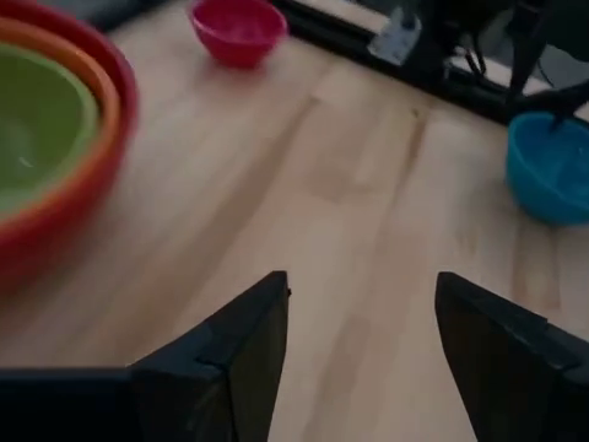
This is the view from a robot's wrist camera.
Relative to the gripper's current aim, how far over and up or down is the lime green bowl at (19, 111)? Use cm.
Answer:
left by 24.2 centimetres; up by 3.6 centimetres
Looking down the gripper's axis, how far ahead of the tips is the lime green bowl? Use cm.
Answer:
~20.2 centimetres
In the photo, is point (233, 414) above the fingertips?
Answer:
no
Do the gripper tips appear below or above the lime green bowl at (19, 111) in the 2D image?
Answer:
below
